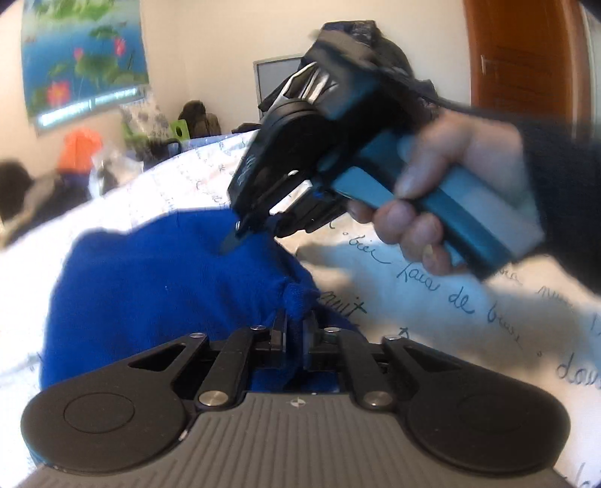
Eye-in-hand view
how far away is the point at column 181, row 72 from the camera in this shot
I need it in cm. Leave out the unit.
231

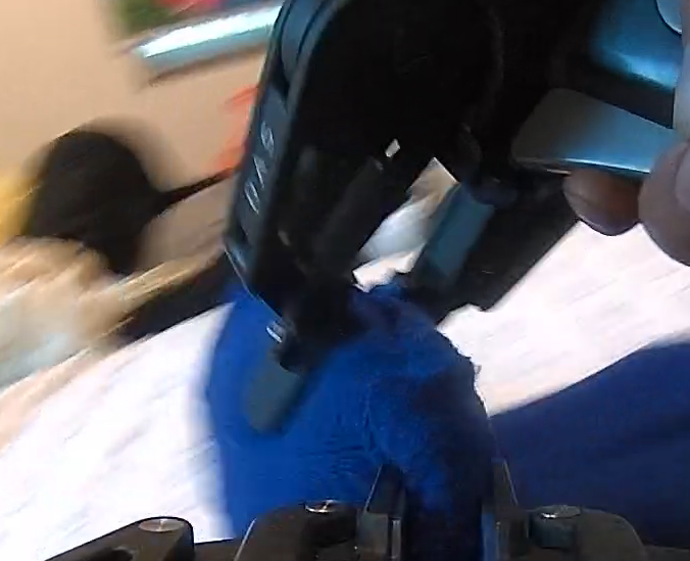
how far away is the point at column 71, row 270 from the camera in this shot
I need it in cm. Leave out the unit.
89

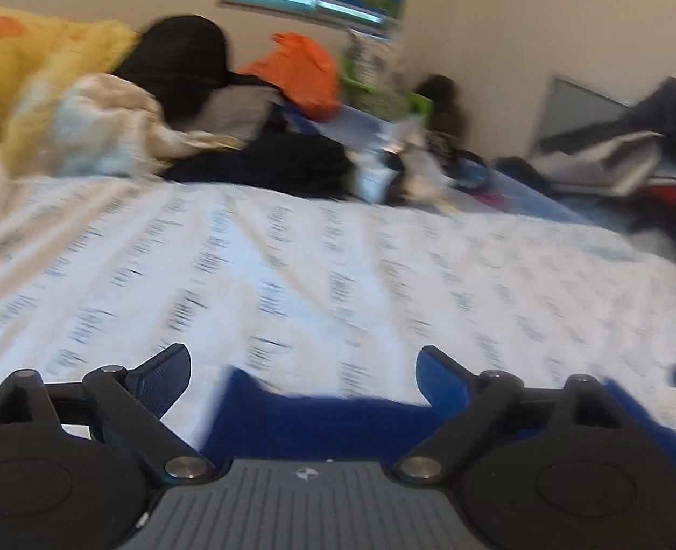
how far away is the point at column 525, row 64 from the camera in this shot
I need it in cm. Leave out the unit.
207

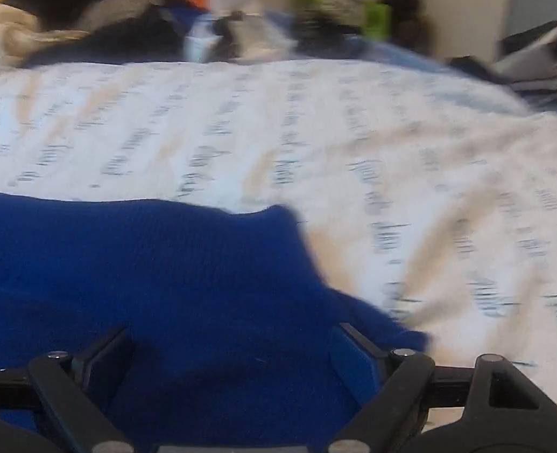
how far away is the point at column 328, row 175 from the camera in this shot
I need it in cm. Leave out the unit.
29

